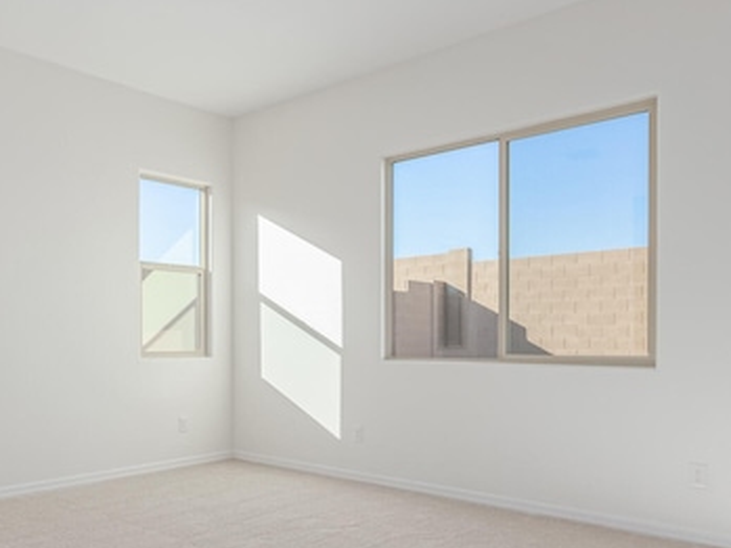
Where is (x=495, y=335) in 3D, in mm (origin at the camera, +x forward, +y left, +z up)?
(4260, -819, -395)

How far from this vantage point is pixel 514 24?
4174mm

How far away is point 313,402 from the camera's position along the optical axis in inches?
202

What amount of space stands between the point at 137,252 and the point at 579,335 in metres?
3.28

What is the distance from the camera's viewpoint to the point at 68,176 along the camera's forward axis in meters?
4.88

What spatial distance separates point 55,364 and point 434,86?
124 inches

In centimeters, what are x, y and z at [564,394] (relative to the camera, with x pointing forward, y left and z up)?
(379, -113, -68)

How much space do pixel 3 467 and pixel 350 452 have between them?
7.40 ft

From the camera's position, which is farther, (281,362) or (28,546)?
(281,362)

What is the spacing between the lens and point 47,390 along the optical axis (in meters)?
4.65

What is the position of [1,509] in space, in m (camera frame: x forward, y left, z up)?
(4.05, 2.16, -1.41)

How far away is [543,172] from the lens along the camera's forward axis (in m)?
4.09

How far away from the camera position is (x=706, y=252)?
333cm

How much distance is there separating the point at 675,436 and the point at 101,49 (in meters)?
4.13

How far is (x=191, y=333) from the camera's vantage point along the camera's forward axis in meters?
5.64

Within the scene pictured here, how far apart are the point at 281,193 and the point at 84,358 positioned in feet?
6.24

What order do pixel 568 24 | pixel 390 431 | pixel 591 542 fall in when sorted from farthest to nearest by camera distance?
pixel 390 431
pixel 568 24
pixel 591 542

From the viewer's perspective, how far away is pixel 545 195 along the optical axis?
13.4 ft

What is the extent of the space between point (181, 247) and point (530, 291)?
2.92 metres

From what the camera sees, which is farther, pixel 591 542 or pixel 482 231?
pixel 482 231

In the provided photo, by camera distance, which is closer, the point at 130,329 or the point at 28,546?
the point at 28,546

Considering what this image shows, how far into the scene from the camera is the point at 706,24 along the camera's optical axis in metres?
3.42

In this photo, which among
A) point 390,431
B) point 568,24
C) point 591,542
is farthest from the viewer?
point 390,431
